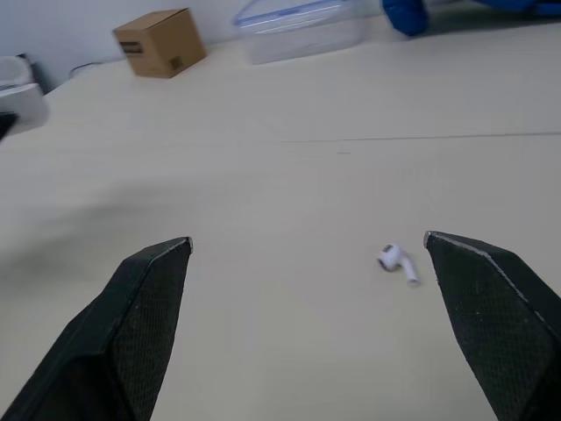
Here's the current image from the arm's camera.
How far back from the lens is the spot at pixel x=260, y=28, in inches? Roughly is fine. Return JSON.
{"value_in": 21}
Tell me the distance from the viewpoint to the earbud at pixel x=396, y=260. Report lengths in inches. Roughly is fine. Return JSON.
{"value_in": 8}
Less than 50 inches from the camera: is that where the spot at pixel x=273, y=51 is? Return JSON.
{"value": true}
What depth would a depth sensor at the camera report for the spot at pixel x=263, y=66, in inches? Roughly is fine. Return JSON.
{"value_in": 21}
I want to know how far the spot at pixel x=263, y=66 is from the earbud at pixel x=396, y=260. Report lengths in inches. Roughly is fine. Return JSON.
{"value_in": 17}
What depth does the camera see the spot at pixel x=177, y=280 at, in inches? Roughly is fine. Return JSON.
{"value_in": 4}
